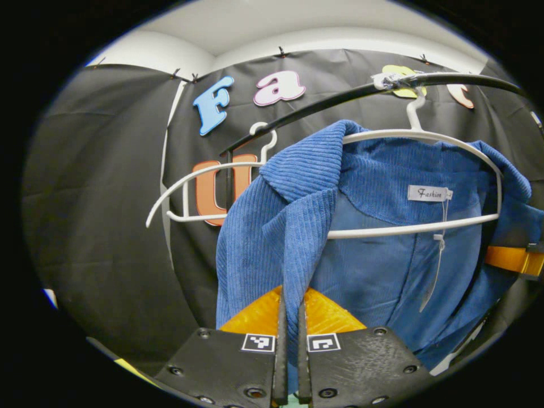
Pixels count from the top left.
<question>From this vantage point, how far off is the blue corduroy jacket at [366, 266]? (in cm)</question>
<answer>14 cm</answer>
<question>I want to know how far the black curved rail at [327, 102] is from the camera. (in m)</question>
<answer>0.18 m</answer>
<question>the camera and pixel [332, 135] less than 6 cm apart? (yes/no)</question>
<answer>no</answer>
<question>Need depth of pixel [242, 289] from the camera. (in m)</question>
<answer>0.12 m</answer>
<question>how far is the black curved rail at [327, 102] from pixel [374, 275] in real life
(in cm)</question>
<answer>23 cm</answer>
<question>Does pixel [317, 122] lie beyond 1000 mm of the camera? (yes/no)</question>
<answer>no</answer>
